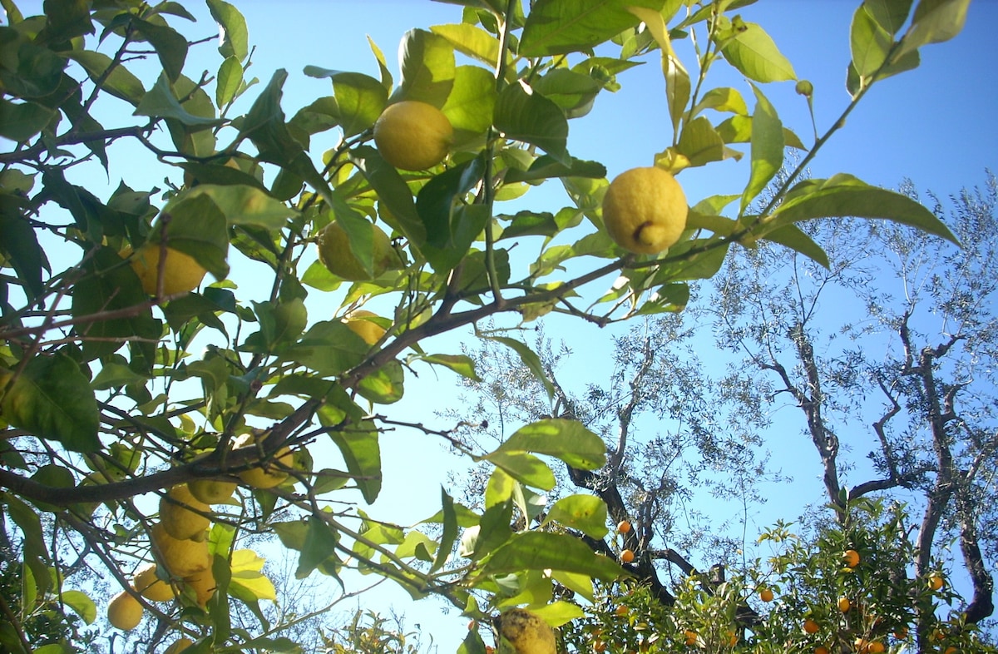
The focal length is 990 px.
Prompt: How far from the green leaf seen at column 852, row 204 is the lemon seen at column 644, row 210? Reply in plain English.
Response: About 16.2 cm.

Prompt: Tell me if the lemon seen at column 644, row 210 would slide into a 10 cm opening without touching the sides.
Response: yes

